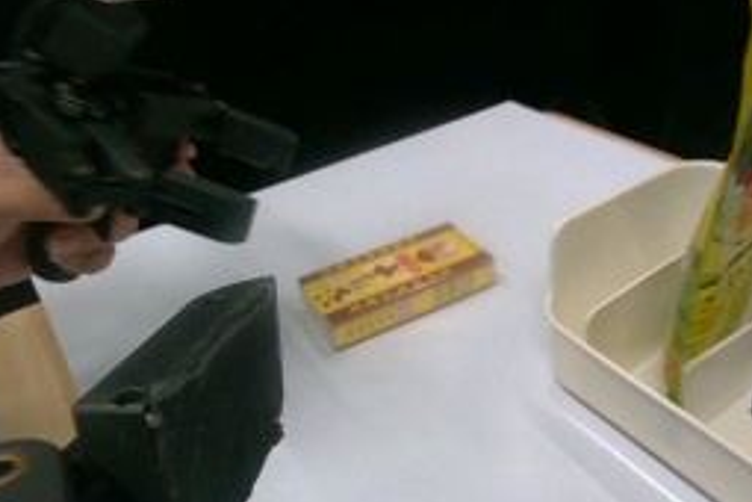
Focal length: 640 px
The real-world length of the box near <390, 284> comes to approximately 12.0 centimetres.
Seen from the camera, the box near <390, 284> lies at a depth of 41.3 centimetres.
